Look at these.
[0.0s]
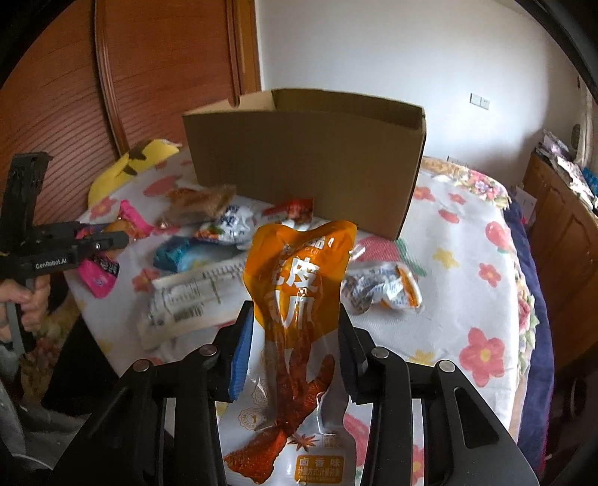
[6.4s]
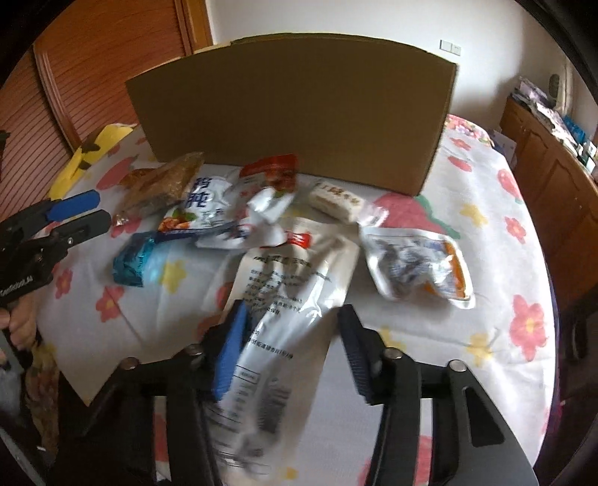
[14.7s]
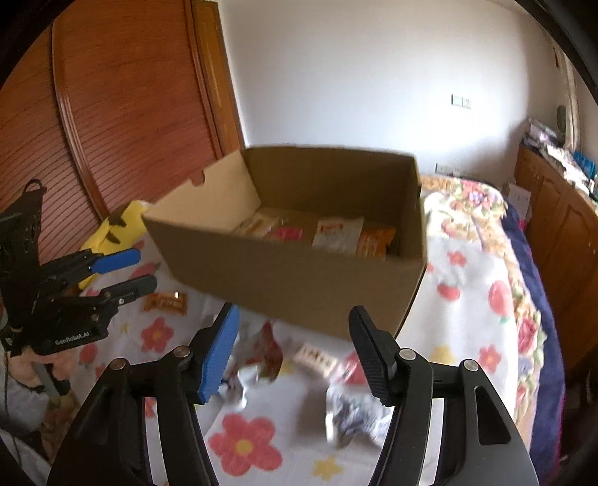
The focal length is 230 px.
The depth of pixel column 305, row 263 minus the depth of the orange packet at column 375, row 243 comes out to -5 inches.
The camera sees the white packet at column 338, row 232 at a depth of 13 inches.
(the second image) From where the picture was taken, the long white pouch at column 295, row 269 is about 5 inches away.
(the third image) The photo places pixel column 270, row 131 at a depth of 76 inches.
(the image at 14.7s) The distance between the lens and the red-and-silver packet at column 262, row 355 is 8 inches.
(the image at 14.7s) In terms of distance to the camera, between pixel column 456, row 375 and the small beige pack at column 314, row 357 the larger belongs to the small beige pack at column 314, row 357.
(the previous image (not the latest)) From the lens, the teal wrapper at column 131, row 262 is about 5 inches away.
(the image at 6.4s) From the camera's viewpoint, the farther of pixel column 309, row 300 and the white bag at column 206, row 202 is the white bag at column 206, row 202.
